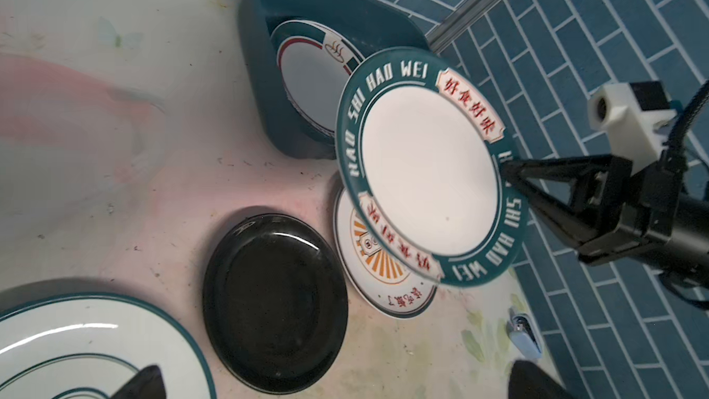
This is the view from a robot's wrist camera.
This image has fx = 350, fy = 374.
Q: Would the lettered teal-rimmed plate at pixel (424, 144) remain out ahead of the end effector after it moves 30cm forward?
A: no
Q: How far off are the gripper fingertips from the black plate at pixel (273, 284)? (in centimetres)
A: 26
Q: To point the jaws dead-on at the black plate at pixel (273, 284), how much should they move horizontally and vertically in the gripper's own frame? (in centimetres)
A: left by 6; down by 15
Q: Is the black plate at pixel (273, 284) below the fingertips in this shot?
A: no
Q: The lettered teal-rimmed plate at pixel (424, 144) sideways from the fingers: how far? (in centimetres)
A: right by 7
